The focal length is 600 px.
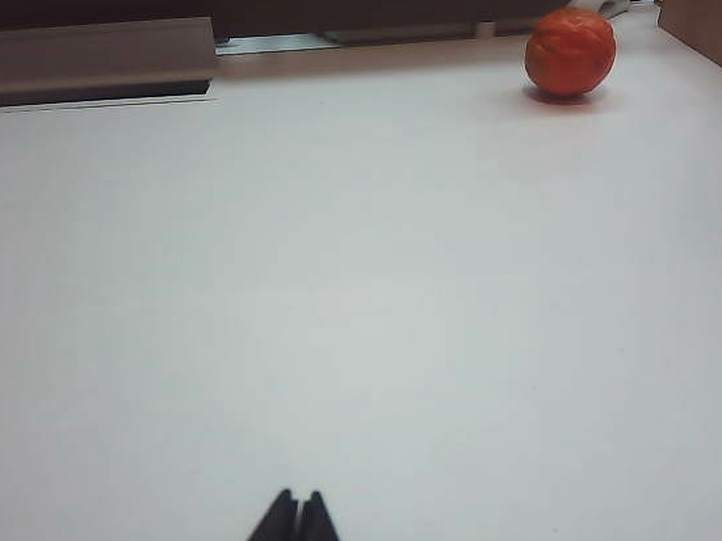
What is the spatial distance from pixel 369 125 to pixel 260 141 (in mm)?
97

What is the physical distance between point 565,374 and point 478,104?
35.0 centimetres

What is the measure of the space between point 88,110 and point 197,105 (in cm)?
10.9

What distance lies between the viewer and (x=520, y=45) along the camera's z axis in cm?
70.6

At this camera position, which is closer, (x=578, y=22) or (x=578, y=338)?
(x=578, y=338)

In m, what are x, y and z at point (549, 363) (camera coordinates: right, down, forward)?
(0.090, 0.044, 0.286)

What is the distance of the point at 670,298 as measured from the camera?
321mm

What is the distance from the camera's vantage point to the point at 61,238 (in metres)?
0.402

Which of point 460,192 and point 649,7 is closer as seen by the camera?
point 460,192

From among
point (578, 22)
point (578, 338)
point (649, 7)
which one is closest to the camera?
point (578, 338)

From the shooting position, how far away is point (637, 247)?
36.1cm

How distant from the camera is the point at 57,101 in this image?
0.636 m

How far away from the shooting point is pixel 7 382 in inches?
11.49

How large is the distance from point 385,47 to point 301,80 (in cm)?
14.3

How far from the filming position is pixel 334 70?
26.32 inches

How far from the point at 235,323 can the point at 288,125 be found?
10.84 inches

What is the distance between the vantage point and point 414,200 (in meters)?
0.421

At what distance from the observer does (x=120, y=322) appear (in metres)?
0.326

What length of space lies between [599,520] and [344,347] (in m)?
0.137

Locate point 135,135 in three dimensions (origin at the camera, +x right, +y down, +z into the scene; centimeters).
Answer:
(-20.3, -12.1, 54.3)

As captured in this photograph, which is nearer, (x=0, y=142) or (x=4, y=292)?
(x=4, y=292)

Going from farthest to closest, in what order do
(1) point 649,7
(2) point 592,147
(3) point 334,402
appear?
(1) point 649,7, (2) point 592,147, (3) point 334,402

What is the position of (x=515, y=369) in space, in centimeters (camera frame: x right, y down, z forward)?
(7.3, 4.7, 28.4)
